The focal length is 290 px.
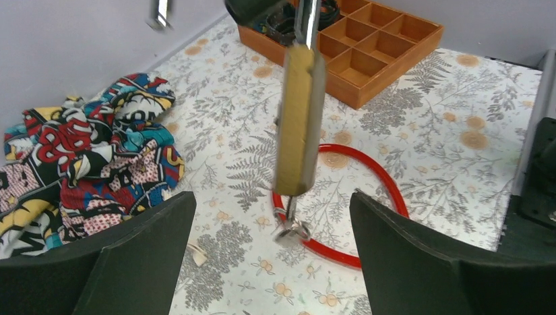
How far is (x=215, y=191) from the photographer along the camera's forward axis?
43.8 cm

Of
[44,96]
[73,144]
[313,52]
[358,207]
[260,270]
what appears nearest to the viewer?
[313,52]

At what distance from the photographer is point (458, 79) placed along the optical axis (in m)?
0.542

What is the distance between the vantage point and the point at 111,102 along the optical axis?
467mm

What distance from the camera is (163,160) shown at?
0.444 meters

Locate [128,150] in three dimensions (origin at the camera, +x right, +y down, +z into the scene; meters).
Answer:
(-0.228, -0.010, 0.438)

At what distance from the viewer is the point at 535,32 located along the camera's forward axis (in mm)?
565

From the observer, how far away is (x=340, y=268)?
353mm

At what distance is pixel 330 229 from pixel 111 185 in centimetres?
31.1

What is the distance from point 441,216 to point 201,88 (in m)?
0.484

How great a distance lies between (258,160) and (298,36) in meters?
0.374

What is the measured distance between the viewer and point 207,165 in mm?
470

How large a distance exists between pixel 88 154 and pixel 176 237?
316 mm

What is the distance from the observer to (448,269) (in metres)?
0.065

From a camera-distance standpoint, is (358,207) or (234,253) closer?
(358,207)

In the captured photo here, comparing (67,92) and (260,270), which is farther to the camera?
(67,92)

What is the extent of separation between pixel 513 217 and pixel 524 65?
37.4 centimetres

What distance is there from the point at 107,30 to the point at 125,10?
5.6 cm

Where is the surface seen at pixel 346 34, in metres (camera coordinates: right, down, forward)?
(0.151, -0.274, 0.645)

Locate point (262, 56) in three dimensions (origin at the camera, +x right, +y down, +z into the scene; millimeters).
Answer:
(-35, -225, 647)

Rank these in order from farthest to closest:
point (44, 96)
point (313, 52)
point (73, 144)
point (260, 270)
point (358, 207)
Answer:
point (44, 96) > point (73, 144) > point (260, 270) > point (358, 207) > point (313, 52)

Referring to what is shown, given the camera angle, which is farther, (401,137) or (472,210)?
(401,137)

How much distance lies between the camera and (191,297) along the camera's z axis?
0.347 m
